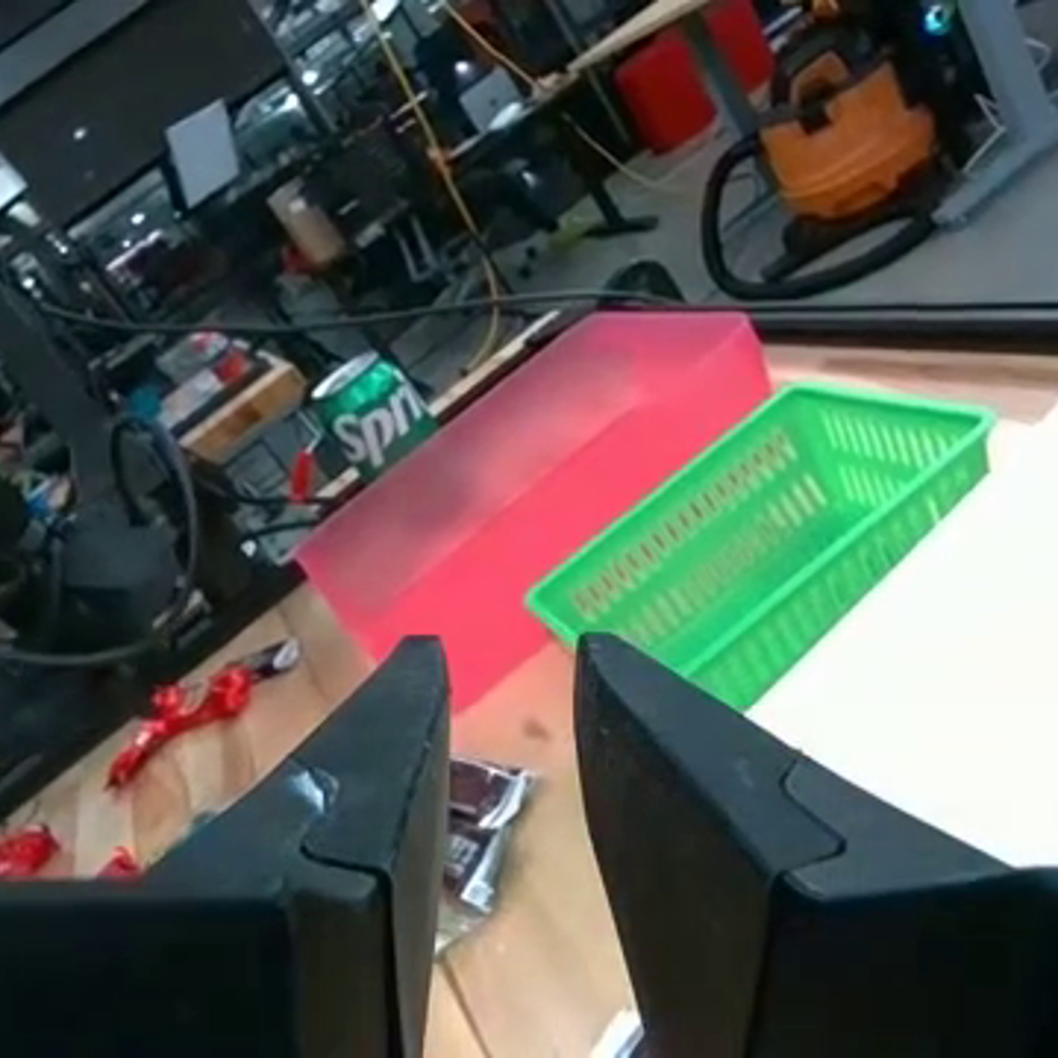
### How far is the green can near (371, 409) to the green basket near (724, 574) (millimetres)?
298 millimetres.

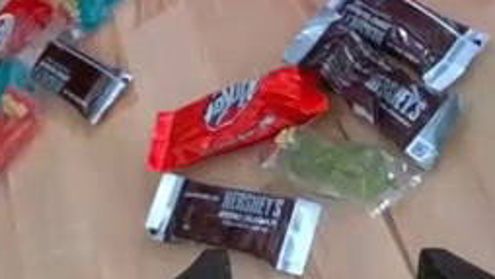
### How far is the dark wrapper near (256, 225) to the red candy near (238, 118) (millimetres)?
49 millimetres.

